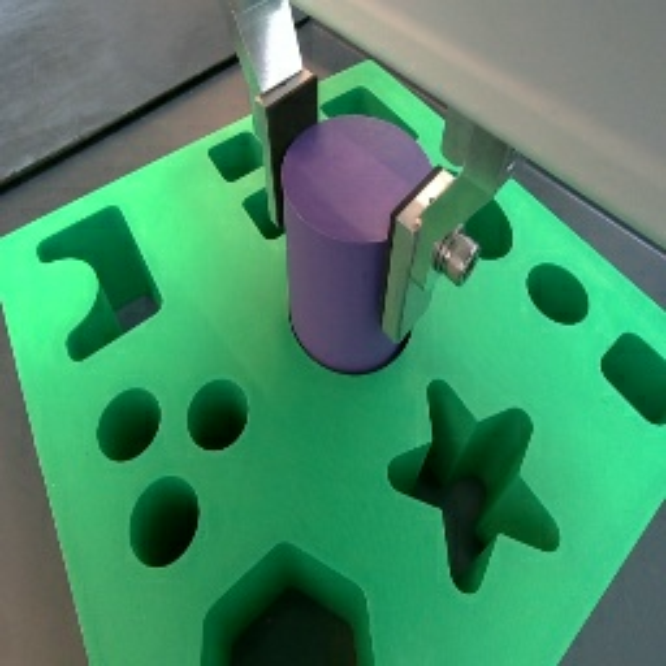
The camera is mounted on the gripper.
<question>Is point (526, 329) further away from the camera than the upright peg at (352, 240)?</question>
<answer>Yes</answer>
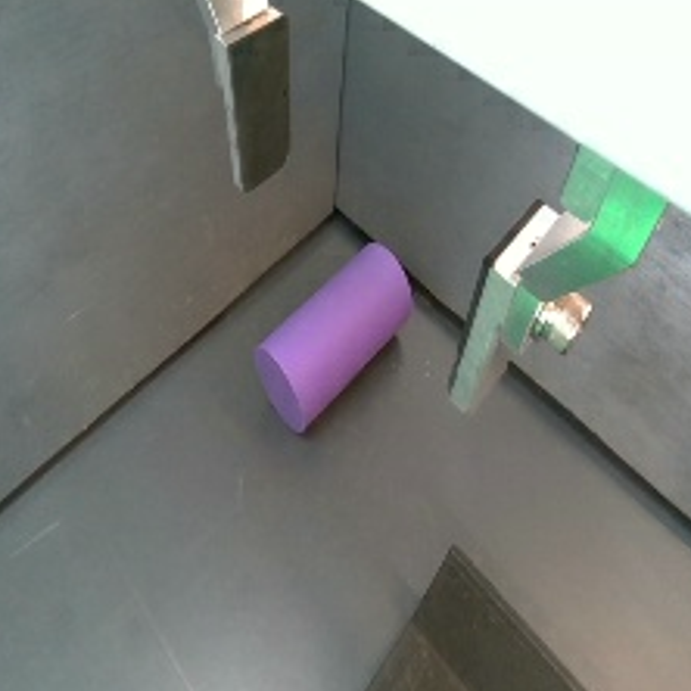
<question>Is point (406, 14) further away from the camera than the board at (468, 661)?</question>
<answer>No</answer>
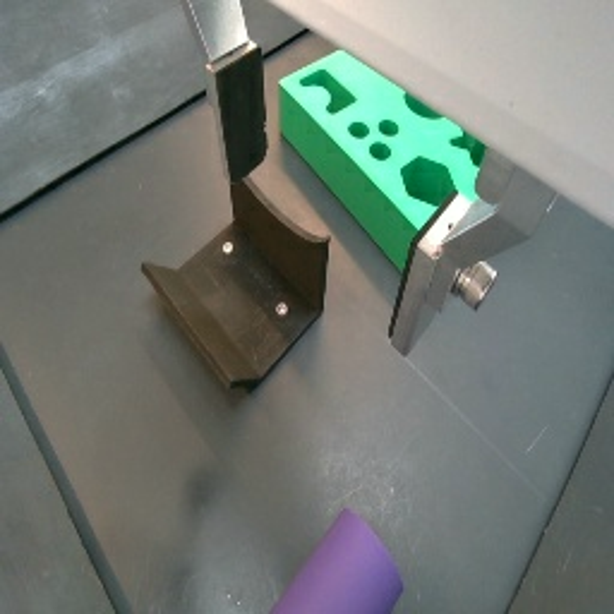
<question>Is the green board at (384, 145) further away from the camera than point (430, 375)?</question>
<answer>Yes</answer>
